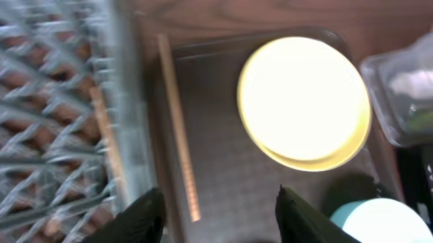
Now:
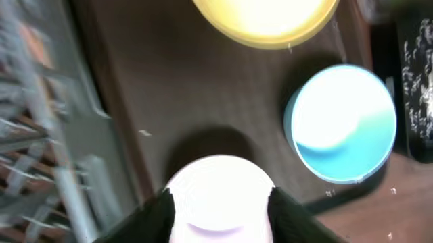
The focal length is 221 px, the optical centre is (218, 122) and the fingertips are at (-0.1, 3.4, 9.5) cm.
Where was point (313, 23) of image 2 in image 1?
[347, 152]
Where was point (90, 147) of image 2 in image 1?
out of view
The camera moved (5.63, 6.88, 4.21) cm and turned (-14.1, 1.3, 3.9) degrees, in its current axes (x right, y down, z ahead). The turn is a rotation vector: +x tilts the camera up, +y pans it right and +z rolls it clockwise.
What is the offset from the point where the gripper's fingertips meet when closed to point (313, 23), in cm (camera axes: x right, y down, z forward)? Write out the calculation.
In image 1: (347, 152)
Lens distortion: small
With the camera's turn undone = (347, 152) rotated by (14.1, -1.3, -3.9) degrees = (340, 89)
Parallax in y = 89 − 23 = 66 px
Pixels from centre = 89 − 122 = -33 px
Depth = (focal length × move down − pixels from centre × move ahead) ÷ parallax = (221 × 6.88 − (-33) × 4.21) ÷ 66 = (1520.48 − (-138.93)) ÷ 66 = 1659.41 ÷ 66 = 25.1 cm
Right of the camera ≈ 11.0 cm
Down from the camera ≈ -11.4 cm
Offset = (right, down, depth) − fingertips = (11.0, -11.4, 25.1) − (-0.1, 3.4, 9.5) = (11.1, -14.8, 15.6) cm
Between the fingers? no
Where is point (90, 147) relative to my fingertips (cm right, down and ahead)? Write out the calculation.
In image 1: out of view, so can't triangulate
Depth ≈ 18.6 cm
Right of the camera = (x − centre x) × depth ÷ focal length = (90 − 218) × 18.6 ÷ 221 = -10.8 cm
Down from the camera = (y − centre y) × depth ÷ focal length = (147 − 122) × 18.6 ÷ 221 = 2.1 cm
Offset = (right, down, depth) − fingertips = (-10.8, 2.1, 18.6) − (-0.1, 3.4, 9.5) = (-10.7, -1.3, 9.1) cm
Between the fingers? no
